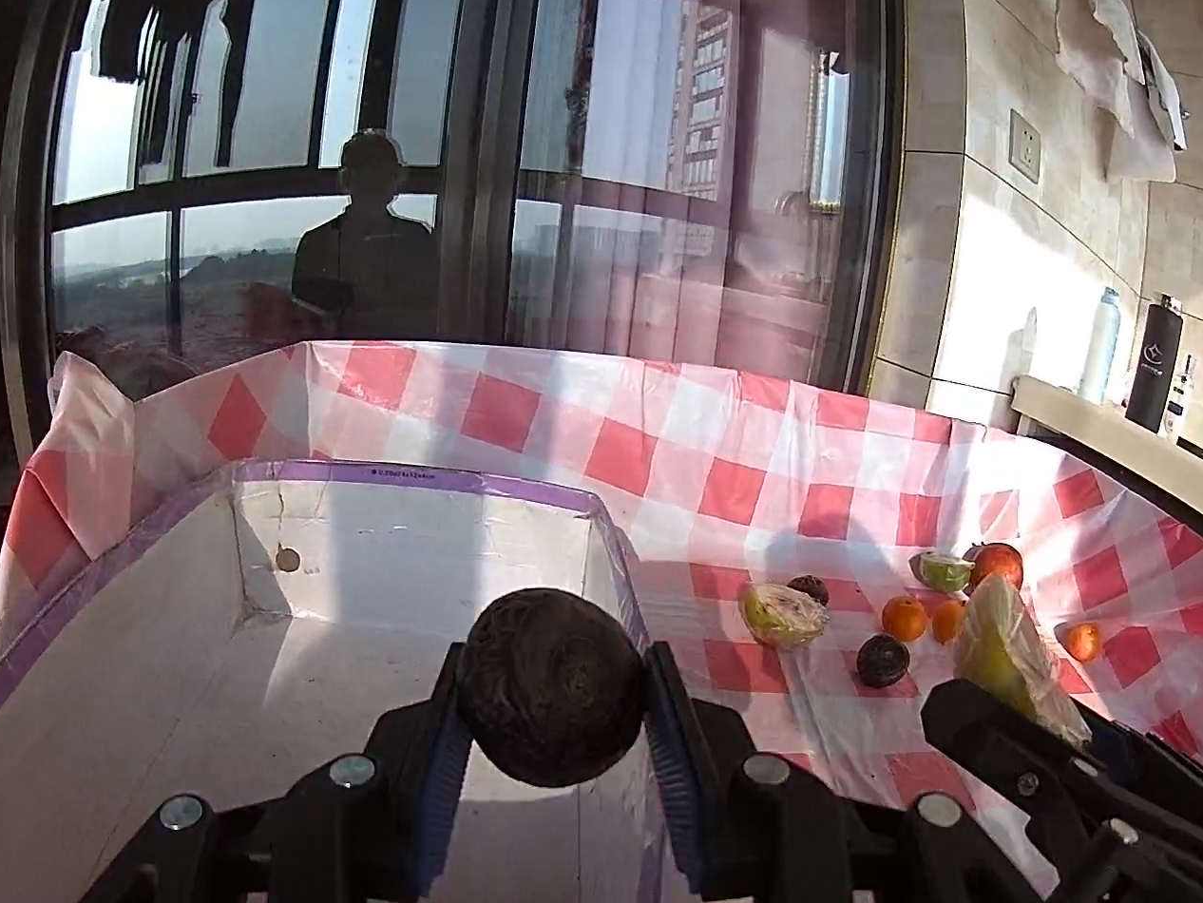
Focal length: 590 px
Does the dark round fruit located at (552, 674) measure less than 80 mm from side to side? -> yep
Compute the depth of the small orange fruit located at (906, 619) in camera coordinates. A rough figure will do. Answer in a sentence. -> It's 423 mm away.
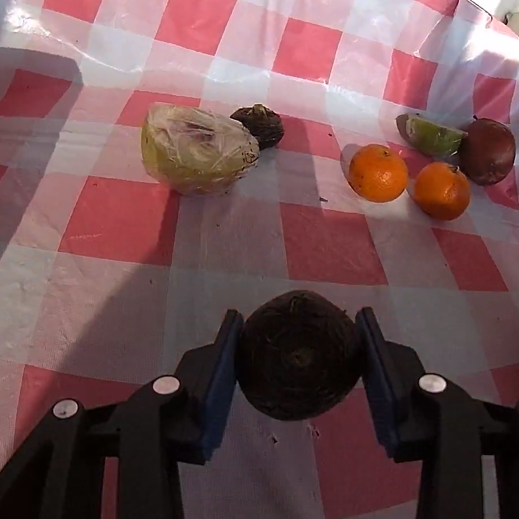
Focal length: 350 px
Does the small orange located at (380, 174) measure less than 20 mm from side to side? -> nope
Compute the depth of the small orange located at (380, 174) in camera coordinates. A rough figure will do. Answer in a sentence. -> It's 223 mm away.
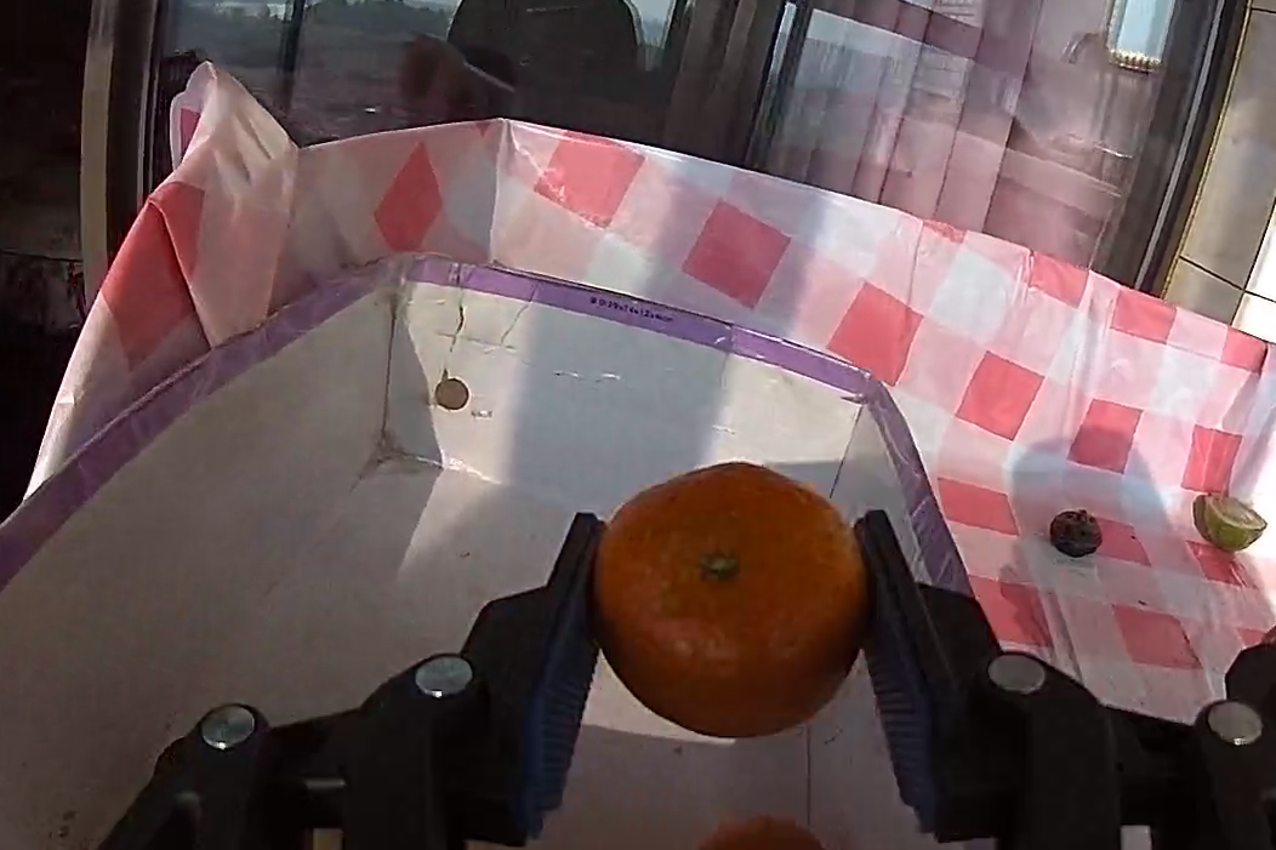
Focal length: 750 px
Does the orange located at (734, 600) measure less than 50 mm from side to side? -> yep
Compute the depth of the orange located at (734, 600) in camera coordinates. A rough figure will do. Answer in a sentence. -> It's 92 mm away.
